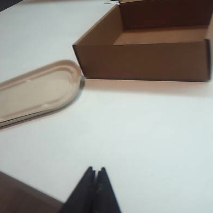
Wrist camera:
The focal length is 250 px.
The side of the gripper that the brown paper box at x=145, y=59 is on is the right.
Distance from the claw tips to the cream-beige oval lid at x=24, y=95 is estimated at thirty-five centimetres.
Along the tool axis, the brown paper box at x=145, y=59 sits beyond the tool tip by twenty-five centimetres.
